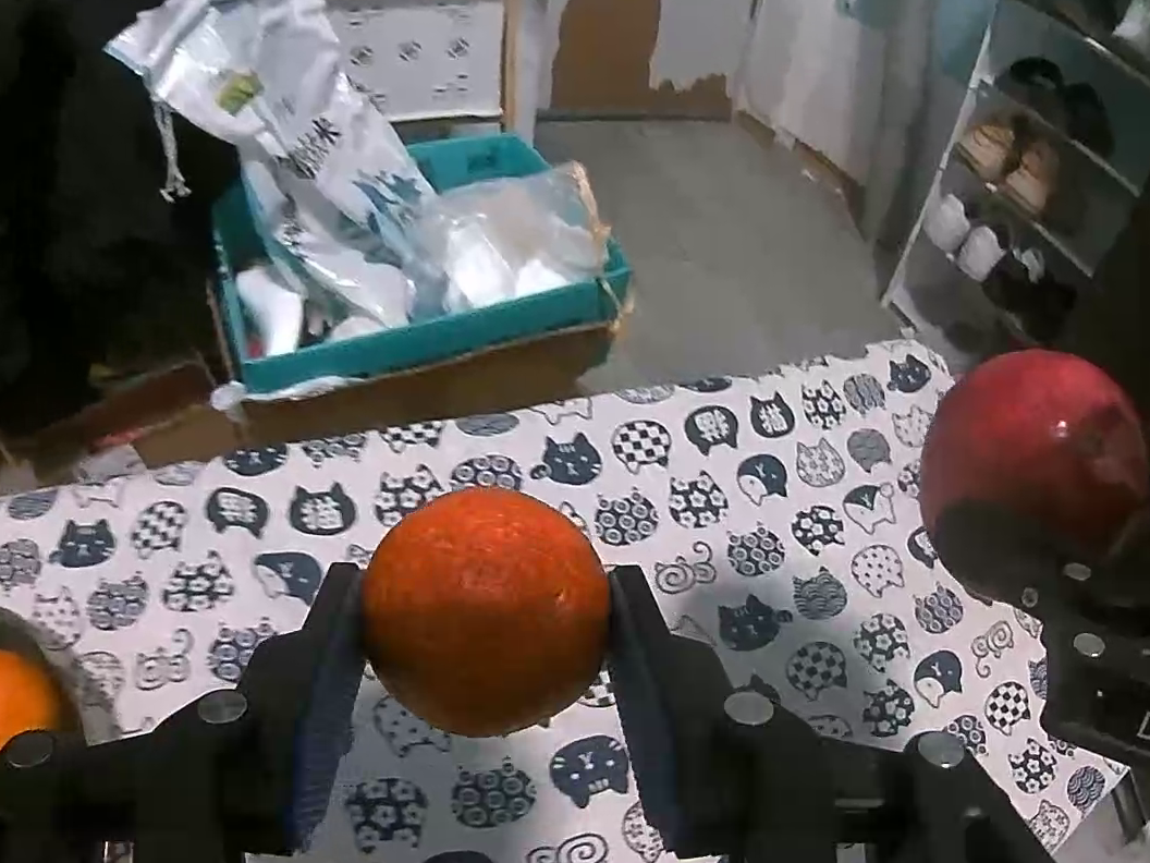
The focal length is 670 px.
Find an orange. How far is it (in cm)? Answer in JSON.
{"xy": [487, 598], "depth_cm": 9.9}
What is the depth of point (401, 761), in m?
0.288
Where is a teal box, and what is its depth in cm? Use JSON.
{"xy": [475, 156], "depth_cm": 72.3}
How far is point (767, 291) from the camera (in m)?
1.180
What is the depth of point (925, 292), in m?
1.101
